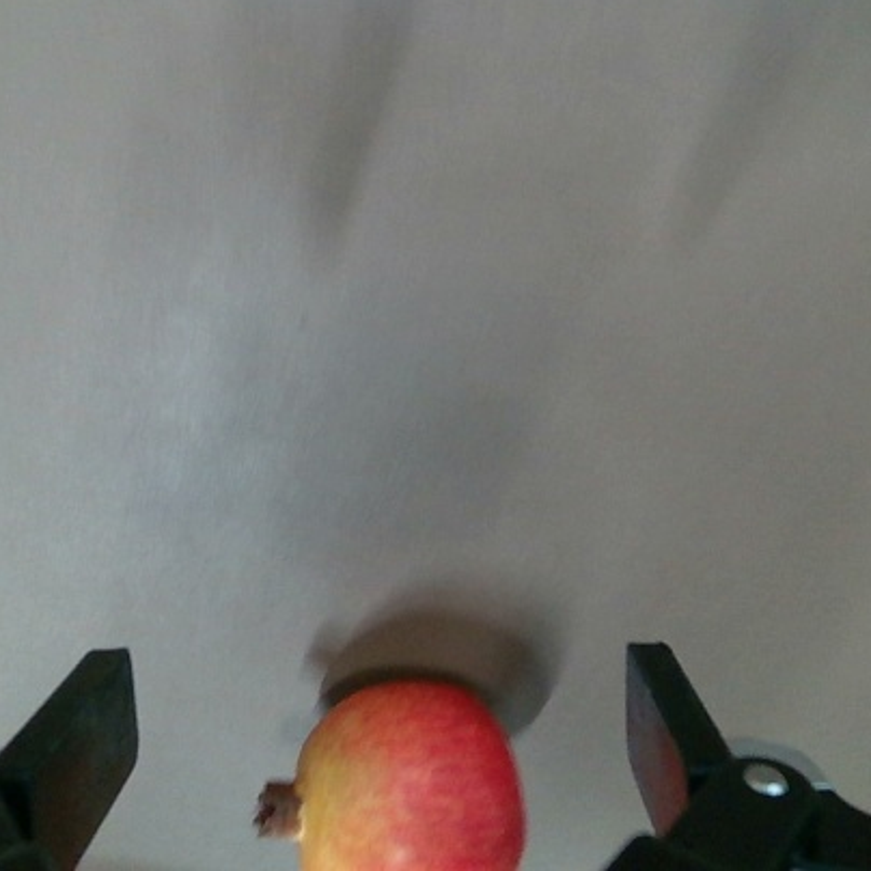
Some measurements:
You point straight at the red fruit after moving 0.2 cm right and 7.3 cm down.
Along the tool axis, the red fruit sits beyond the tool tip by 6.9 cm.
